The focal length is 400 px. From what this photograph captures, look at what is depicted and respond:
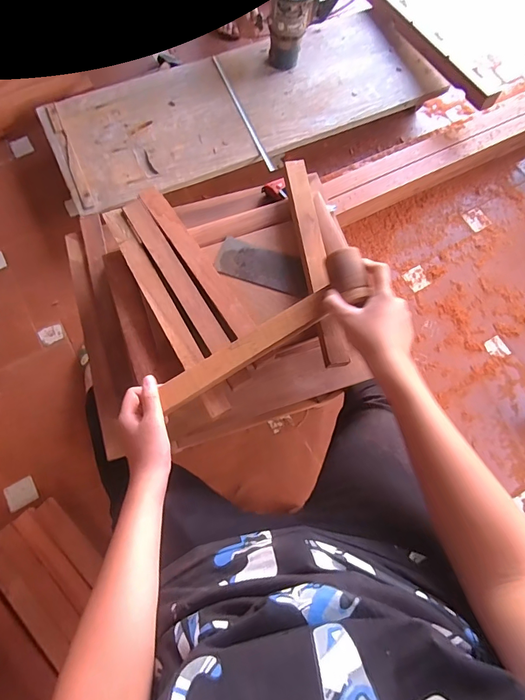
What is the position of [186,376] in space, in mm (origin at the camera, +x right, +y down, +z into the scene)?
(-99, 34, 517)

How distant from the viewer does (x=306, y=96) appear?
4.287ft

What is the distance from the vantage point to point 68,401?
1.138m

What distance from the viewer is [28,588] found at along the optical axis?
948mm

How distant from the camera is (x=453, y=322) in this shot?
123.3 cm

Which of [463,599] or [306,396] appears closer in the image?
[463,599]

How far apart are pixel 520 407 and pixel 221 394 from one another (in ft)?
3.359

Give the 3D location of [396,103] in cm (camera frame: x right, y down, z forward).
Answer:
(45.0, -83.1, 133.6)

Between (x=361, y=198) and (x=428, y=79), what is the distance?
565 mm

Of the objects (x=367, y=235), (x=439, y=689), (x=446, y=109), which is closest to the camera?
(x=439, y=689)

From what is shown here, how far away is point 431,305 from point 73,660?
1.198 meters

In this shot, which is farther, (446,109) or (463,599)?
(446,109)

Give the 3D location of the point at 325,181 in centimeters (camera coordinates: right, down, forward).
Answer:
(20.0, -54.2, 127.5)

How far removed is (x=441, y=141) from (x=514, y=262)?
0.462 meters

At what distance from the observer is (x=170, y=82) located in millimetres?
1311

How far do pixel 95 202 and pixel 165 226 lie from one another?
0.688m

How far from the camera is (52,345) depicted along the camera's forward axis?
1157mm

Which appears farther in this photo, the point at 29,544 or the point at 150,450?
the point at 29,544

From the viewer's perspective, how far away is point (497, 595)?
348mm

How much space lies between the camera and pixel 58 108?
123.7 centimetres

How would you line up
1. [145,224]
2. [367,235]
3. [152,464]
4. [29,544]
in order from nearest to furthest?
[152,464], [145,224], [29,544], [367,235]

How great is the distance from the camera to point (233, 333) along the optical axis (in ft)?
1.835

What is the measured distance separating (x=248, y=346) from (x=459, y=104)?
4.922 ft
